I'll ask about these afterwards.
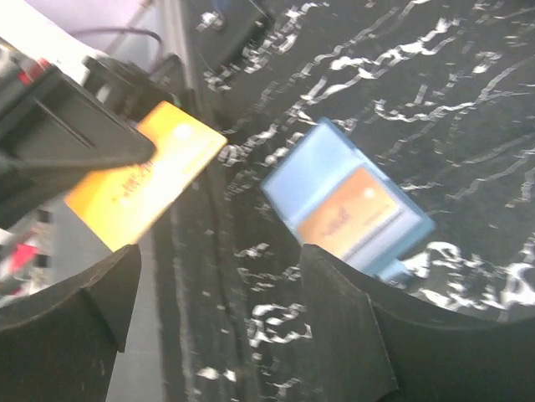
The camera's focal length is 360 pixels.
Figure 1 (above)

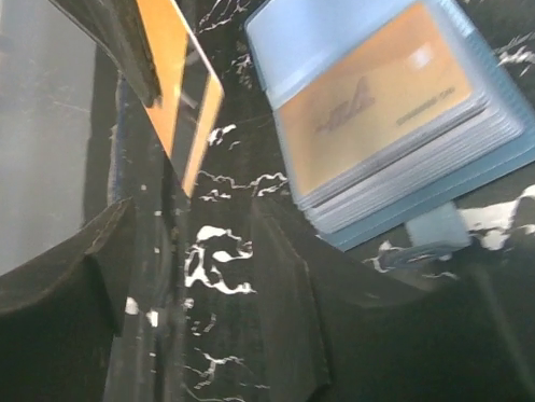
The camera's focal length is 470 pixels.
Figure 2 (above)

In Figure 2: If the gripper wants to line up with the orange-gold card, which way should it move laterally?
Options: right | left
right
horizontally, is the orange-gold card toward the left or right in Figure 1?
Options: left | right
left
